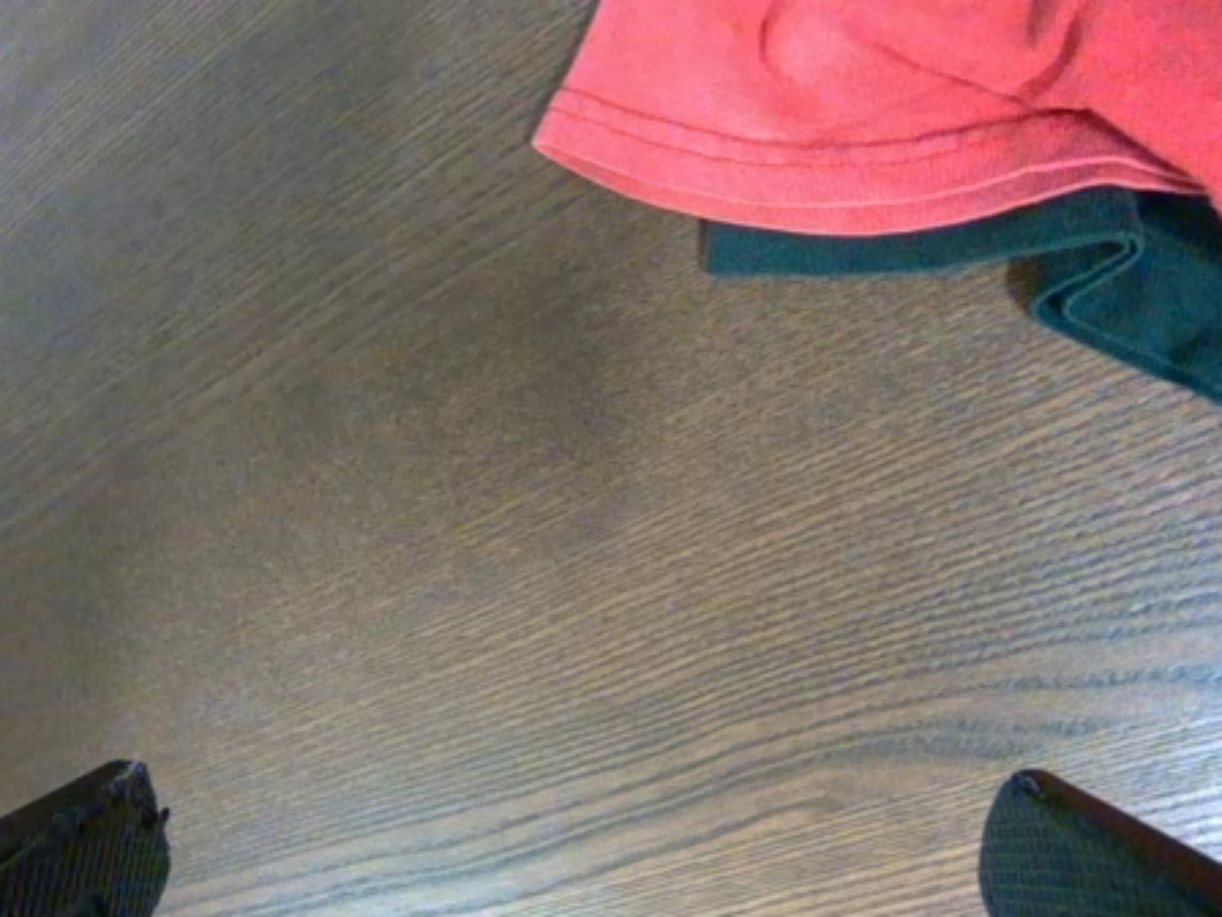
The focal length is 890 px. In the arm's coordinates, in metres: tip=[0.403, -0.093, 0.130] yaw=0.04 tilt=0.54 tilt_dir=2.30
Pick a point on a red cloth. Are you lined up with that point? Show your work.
Red cloth: pixel (849, 118)
Spot straight below the gripper: (771, 616)
Offset right in the image ≈ 0.019 m
Offset up in the image ≈ 0.119 m
Image right, in the arm's axes = (cos(yaw), sin(yaw)) = (cos(0.04), sin(0.04)) = (0.999, 0.040)
Image up, in the arm's axes = (-sin(yaw), cos(yaw)) = (-0.040, 0.999)
Move = offset right × image right + offset up × image up = 0.019 × (0.999, 0.040) + 0.119 × (-0.040, 0.999) = (0.014, 0.120) m
New position = tip + move = (0.403, -0.093) + (0.014, 0.120) = (0.417, 0.027) m
Length of the move = √(0.014² + 0.120²) = 0.121 m
Lined up (within 0.02 m)? 0.121 ≥ 0.02, so no
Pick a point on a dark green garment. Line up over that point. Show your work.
Dark green garment: pixel (1155, 290)
Spot straight below the gripper: (771, 616)
Offset right in the image ≈ 0.081 m
Offset up in the image ≈ 0.075 m
Image right, in the arm's axes = (cos(yaw), sin(yaw)) = (cos(0.04), sin(0.04)) = (0.999, 0.040)
Image up, in the arm's axes = (-sin(yaw), cos(yaw)) = (-0.040, 0.999)
Move = offset right × image right + offset up × image up = 0.081 × (0.999, 0.040) + 0.075 × (-0.040, 0.999) = (0.078, 0.078) m
New position = tip + move = (0.403, -0.093) + (0.078, 0.078) = (0.481, -0.015) m
Length of the move = √(0.078² + 0.078²) = 0.110 m
Lined up to begin with (within 0.02 m)? 0.110 ≥ 0.02, so no
